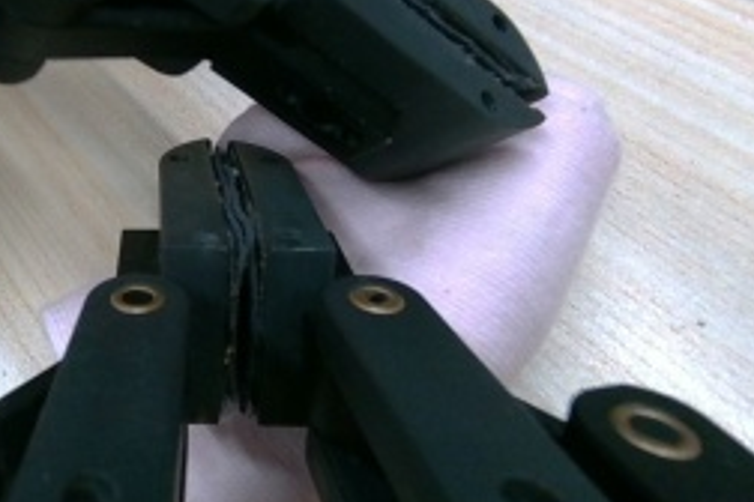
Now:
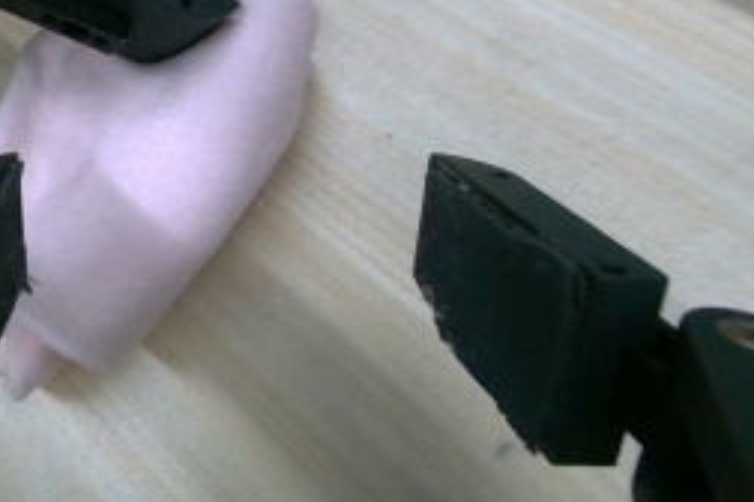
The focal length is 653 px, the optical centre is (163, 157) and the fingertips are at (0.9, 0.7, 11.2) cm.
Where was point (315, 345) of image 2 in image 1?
out of view
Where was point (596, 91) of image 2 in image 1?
out of view
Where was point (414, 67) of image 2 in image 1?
[727, 232]
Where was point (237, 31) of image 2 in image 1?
[525, 166]
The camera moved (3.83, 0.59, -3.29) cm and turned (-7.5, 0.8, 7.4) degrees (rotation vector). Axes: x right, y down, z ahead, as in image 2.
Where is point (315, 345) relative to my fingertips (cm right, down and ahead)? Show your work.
Match in image 1: out of view, so can't triangulate
Depth by eye ≈ 13.0 cm
Right of the camera = (x − centre x) × depth / focal length = (315 − 163) × 13.0 / 653 = 3.0 cm
Down from the camera = (y − centre y) × depth / focal length = (345 − 157) × 13.0 / 653 = 3.7 cm
Offset = (right, down, depth) − fingertips = (3.0, 3.7, 13.0) − (0.9, 0.7, 11.2) = (2.1, 3.0, 1.8) cm
Is that point where the fingertips would close? no
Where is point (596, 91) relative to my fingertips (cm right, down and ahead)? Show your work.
Match in image 1: out of view, so can't triangulate
Depth by eye ≈ 13.0 cm
Right of the camera = (x − centre x) × depth / focal length = (596 − 163) × 13.0 / 653 = 8.6 cm
Down from the camera = (y − centre y) × depth / focal length = (91 − 157) × 13.0 / 653 = -1.3 cm
Offset = (right, down, depth) − fingertips = (8.6, -1.3, 13.0) − (0.9, 0.7, 11.2) = (7.7, -2.0, 1.8) cm
Is that point where the fingertips would close? no
